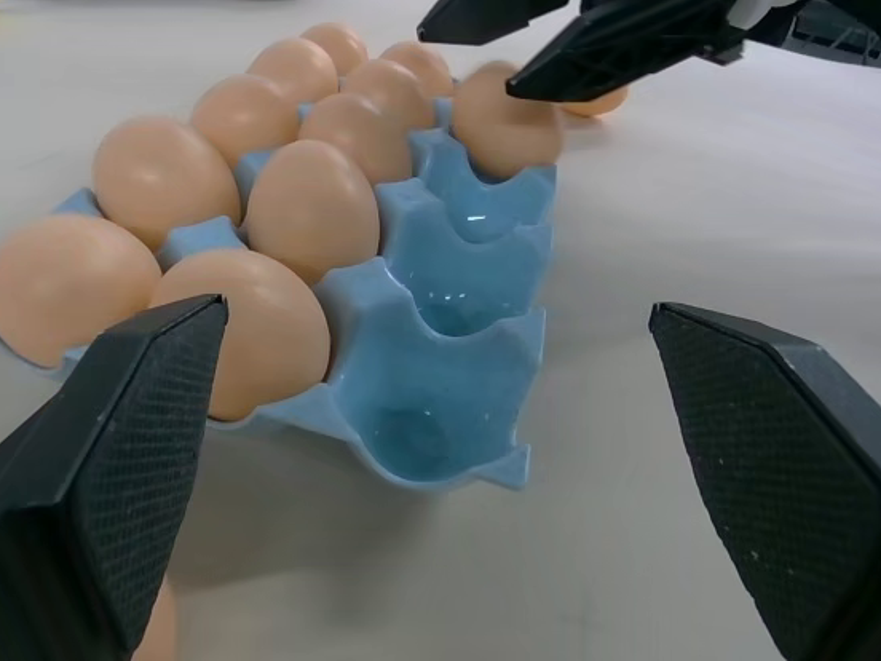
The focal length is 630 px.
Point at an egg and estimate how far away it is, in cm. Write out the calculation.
Location: (508, 120)
Edges: (473, 72), (538, 165)
Apparent span = √((538 − 473)² + (165 − 72)²) = 113 px
True span ≈ 4.7 cm
Depth = focal length × true span / apparent span = 630 × 4.7 / 113 = 26.2 cm
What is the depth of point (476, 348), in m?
0.17
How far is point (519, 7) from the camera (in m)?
0.27
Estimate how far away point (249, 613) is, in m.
0.12
